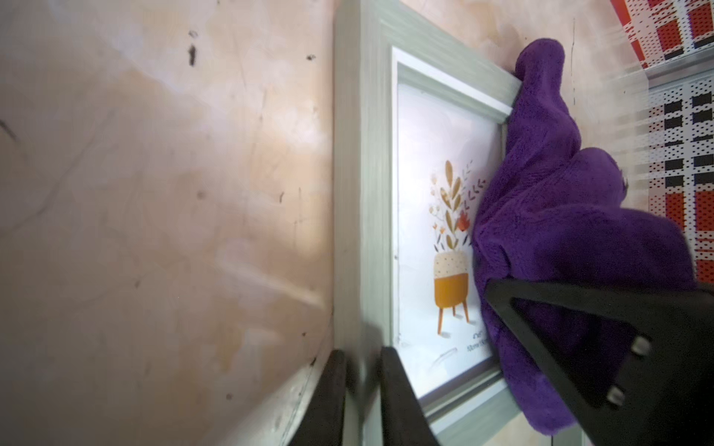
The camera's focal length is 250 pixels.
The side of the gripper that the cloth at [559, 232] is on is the right.
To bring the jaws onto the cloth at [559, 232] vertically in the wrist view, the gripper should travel three centimetres up.
